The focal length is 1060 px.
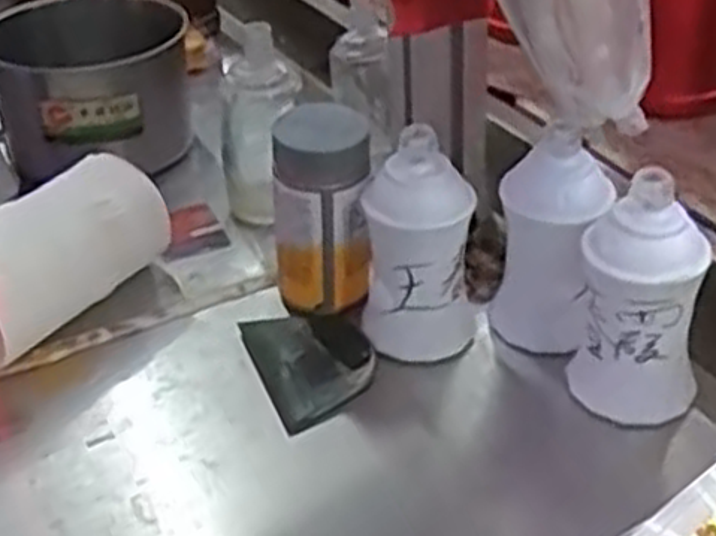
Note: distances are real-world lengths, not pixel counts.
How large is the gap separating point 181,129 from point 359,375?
0.861 ft

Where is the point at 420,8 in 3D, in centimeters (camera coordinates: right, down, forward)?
(3.3, -13.5, 54.5)

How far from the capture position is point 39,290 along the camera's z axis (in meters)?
0.56

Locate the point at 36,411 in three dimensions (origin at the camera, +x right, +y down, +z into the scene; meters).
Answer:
(-0.164, 0.073, 0.542)

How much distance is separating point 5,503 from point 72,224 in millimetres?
156

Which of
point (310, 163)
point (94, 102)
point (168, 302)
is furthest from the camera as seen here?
point (94, 102)

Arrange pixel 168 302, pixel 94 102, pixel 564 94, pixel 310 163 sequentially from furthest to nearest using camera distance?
1. pixel 94 102
2. pixel 168 302
3. pixel 310 163
4. pixel 564 94

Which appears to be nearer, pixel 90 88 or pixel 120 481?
pixel 120 481

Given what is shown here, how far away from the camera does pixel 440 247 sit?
52.9 cm

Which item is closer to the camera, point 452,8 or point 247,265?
point 452,8

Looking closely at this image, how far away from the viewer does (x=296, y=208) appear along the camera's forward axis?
0.55 meters

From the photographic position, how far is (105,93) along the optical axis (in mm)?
669

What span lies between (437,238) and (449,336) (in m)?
0.06

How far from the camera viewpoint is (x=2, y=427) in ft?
1.74

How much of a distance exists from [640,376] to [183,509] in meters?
0.22

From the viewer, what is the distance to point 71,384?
55.8 cm

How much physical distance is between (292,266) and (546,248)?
0.14 metres

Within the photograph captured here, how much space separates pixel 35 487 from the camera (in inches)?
19.33

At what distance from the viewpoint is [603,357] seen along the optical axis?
1.673ft

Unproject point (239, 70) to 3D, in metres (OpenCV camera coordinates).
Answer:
(-0.072, -0.120, 0.639)

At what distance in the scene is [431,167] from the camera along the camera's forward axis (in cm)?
51.8

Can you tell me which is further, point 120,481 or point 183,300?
point 183,300

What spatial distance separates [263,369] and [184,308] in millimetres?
78
